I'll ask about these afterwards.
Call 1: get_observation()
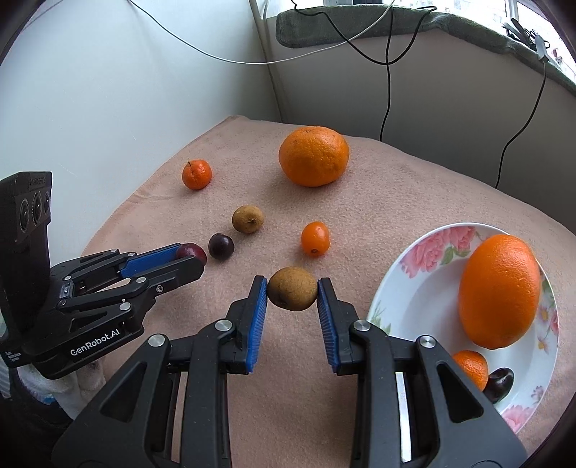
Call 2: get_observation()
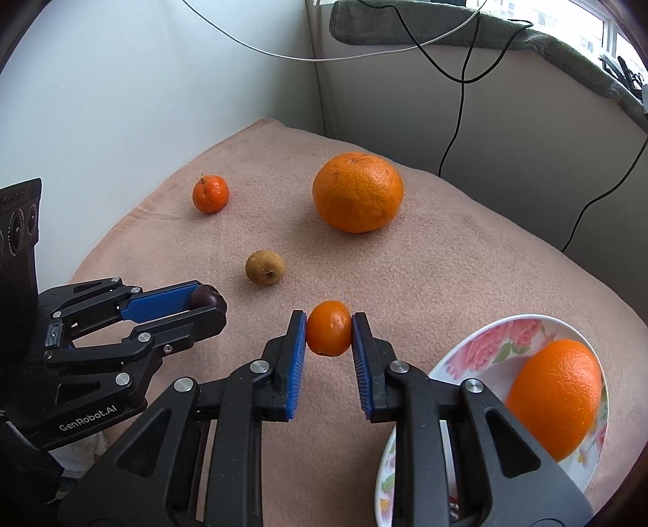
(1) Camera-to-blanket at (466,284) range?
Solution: 6.5in.
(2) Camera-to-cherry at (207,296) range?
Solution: 5.3in.
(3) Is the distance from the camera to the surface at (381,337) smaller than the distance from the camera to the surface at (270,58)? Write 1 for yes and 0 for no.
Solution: 1
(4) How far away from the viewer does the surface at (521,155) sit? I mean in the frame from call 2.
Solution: 9.3in.
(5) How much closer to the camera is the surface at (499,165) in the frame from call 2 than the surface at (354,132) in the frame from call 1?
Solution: 5.3in.
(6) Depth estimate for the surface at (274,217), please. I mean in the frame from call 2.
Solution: 8.9in.
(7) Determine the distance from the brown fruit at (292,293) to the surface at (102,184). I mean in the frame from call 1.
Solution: 12.7in.
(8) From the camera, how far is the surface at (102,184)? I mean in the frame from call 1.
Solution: 9.3in.
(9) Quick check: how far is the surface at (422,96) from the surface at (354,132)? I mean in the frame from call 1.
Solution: 6.5in.
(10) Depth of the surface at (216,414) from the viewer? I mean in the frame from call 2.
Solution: 2.5in.
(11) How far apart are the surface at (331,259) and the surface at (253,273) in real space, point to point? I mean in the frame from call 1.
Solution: 2.6in.
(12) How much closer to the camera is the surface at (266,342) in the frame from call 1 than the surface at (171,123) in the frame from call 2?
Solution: 3.9in.
